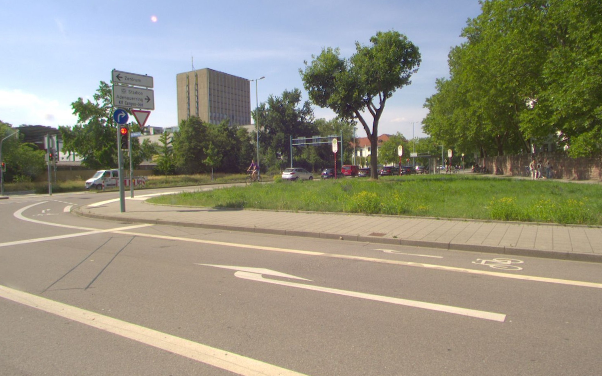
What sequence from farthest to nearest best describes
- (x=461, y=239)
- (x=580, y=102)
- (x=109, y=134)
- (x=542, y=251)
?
(x=109, y=134), (x=580, y=102), (x=461, y=239), (x=542, y=251)

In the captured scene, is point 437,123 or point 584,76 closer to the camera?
point 584,76

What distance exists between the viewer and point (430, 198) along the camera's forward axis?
14.7 metres

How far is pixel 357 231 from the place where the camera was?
9.83m

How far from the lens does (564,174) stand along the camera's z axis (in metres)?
34.2

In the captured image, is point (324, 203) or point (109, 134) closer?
point (324, 203)

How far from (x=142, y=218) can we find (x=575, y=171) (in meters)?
33.6

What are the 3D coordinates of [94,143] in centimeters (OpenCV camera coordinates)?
(-2748, -566, 5310)

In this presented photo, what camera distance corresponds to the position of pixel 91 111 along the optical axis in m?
54.1

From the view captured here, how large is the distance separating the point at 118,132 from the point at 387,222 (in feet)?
184

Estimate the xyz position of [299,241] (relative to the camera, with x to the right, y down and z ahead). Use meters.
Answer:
(-0.04, 1.19, 9.37)

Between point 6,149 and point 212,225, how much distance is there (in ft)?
138

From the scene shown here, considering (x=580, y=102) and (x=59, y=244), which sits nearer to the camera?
(x=59, y=244)

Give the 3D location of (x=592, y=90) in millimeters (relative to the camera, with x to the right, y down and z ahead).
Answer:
(16383, -5289, 22619)

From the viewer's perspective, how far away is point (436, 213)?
11509 mm

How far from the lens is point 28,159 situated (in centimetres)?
4735

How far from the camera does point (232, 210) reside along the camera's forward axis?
1487 cm

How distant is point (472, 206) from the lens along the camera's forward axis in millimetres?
12466

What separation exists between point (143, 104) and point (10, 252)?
878cm

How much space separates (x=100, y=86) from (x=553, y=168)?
57.9 meters

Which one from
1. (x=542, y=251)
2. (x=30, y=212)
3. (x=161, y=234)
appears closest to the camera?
(x=542, y=251)

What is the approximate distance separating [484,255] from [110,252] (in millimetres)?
7303

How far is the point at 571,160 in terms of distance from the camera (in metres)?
33.0
